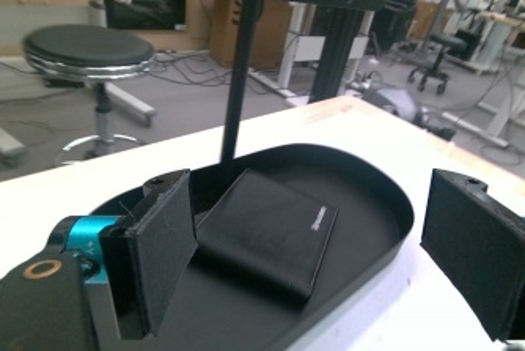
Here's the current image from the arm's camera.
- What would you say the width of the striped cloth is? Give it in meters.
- Can't see any striped cloth
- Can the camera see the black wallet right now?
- Yes
